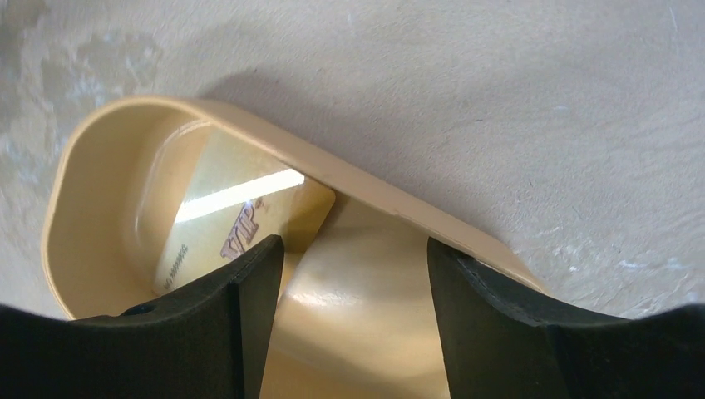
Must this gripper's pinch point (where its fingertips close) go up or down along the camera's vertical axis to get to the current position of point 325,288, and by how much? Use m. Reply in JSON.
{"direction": "down", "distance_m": 0.024}

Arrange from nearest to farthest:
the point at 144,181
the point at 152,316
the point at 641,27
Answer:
1. the point at 152,316
2. the point at 641,27
3. the point at 144,181

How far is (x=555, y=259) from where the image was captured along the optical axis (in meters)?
0.156

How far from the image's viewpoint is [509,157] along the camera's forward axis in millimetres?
147

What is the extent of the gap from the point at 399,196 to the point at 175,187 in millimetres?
102

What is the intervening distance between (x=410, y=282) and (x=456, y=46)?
0.101 m

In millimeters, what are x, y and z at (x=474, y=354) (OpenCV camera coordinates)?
(29, 38, 91)

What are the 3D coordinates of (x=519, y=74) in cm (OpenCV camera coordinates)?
(6.2, -5.1, 13.9)

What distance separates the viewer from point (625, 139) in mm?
141

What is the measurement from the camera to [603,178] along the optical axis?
0.145 meters

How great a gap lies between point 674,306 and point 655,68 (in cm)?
10.2

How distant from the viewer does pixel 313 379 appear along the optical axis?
17.1cm

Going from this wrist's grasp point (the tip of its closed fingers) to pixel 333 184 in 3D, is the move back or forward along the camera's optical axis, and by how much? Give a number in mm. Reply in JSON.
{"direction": "back", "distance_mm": 37}

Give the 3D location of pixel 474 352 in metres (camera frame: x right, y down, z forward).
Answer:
(0.029, 0.037, 0.091)

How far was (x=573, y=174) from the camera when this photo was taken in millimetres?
146

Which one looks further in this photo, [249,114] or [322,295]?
[322,295]

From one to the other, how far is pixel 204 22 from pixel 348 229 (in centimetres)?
10.3

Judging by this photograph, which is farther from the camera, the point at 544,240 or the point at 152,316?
the point at 544,240

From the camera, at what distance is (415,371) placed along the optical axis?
0.178m

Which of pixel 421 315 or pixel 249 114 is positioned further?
pixel 421 315

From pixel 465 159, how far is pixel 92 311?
0.161m

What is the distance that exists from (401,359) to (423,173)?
9.3cm

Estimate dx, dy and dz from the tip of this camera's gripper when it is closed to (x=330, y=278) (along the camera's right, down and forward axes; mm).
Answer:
(-12, 19, 19)

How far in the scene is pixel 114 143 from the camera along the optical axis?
0.130 meters

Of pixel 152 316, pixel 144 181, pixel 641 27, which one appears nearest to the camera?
pixel 152 316

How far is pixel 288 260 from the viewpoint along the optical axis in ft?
0.518

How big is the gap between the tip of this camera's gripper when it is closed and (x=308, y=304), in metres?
0.046
